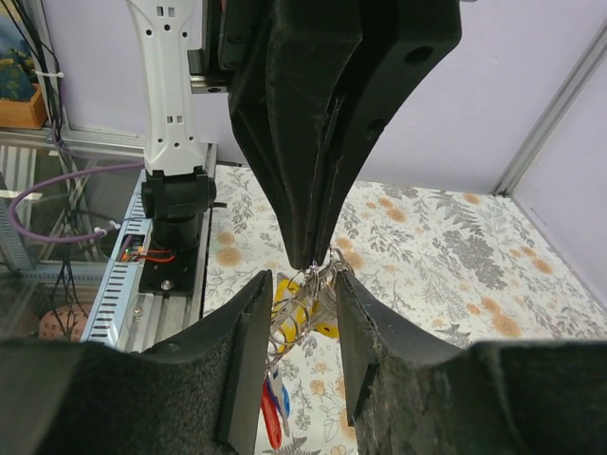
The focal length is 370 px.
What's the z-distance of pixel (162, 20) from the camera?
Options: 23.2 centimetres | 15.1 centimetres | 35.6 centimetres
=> 35.6 centimetres
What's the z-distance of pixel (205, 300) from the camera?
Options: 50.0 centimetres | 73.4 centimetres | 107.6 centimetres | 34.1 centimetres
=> 50.0 centimetres
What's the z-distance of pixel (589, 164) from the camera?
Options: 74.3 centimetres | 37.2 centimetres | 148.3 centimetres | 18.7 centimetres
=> 74.3 centimetres
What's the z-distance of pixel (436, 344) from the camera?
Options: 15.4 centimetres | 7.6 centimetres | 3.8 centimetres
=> 7.6 centimetres
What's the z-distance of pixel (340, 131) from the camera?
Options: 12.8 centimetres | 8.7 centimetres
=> 12.8 centimetres
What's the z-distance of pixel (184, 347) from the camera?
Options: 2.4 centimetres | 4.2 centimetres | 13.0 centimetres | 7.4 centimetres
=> 7.4 centimetres
